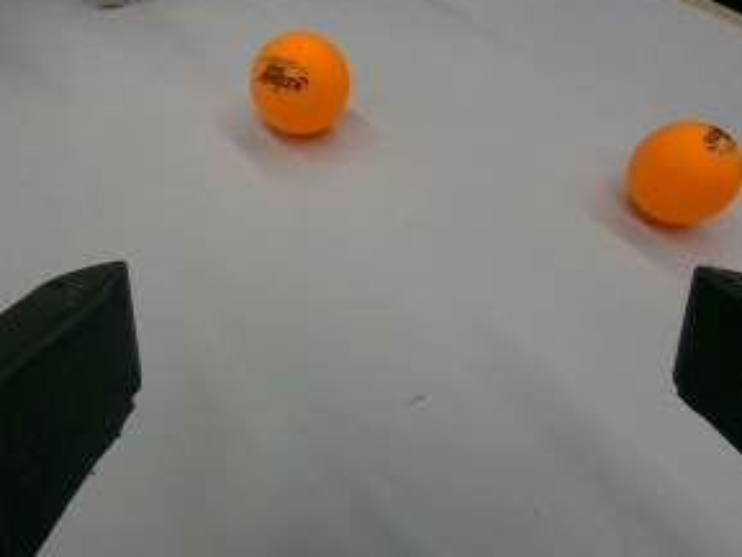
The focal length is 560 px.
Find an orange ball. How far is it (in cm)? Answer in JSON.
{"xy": [686, 165], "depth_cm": 20.2}
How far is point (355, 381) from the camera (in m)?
0.162
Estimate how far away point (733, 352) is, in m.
0.079
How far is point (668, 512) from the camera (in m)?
0.147
